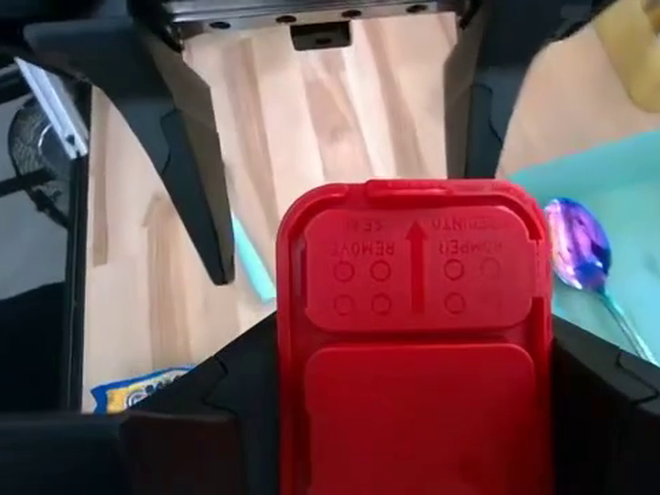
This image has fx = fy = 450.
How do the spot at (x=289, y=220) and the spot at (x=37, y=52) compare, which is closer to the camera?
spot at (x=289, y=220)
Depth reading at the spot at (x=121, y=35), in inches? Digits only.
4.4
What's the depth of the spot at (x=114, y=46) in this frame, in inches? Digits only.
4.4
